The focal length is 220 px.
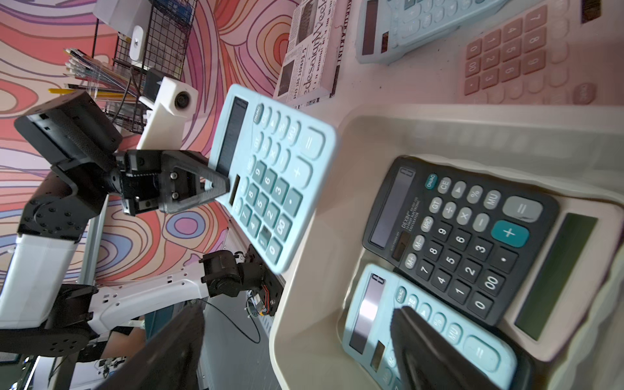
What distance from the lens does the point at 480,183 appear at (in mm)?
210

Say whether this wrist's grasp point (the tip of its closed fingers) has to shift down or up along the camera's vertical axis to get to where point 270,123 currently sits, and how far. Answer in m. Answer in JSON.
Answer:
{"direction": "up", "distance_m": 0.112}

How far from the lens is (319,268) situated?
0.268m

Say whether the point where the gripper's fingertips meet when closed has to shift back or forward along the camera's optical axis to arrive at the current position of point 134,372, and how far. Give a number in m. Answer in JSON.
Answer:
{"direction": "back", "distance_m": 0.034}

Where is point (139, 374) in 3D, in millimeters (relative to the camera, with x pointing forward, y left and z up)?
(60, 45, -47)

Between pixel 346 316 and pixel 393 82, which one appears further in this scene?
pixel 393 82

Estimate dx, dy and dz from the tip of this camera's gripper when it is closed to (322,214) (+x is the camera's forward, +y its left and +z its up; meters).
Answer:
(0.149, -0.023, 0.030)

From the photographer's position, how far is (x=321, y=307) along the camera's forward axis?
290 mm

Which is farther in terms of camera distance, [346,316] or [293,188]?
[346,316]

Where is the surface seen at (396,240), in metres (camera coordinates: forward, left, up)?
(0.262, -0.114, -0.051)

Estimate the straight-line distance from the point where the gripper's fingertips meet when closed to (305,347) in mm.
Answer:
216

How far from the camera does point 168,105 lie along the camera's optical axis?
241 mm

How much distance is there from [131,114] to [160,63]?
13.2cm

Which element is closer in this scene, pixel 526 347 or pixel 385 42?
pixel 526 347

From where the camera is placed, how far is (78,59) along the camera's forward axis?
1.337 ft

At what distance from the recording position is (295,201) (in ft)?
0.576

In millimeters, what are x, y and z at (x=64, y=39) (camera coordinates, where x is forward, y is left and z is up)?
(469, 509, 312)

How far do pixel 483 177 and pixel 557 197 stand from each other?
50 mm

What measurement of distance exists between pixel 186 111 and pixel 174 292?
0.356 metres

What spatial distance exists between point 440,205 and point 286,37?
2.356ft

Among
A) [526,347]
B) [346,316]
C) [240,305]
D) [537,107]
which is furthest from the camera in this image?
[240,305]

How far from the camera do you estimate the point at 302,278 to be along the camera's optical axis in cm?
25.7

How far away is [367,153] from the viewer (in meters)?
0.251

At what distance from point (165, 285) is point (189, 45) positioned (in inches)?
22.34

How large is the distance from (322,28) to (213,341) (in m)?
0.919

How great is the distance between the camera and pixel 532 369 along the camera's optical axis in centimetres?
17.1

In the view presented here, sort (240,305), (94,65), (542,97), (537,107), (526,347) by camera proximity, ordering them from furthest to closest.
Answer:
(240,305) → (94,65) → (542,97) → (526,347) → (537,107)
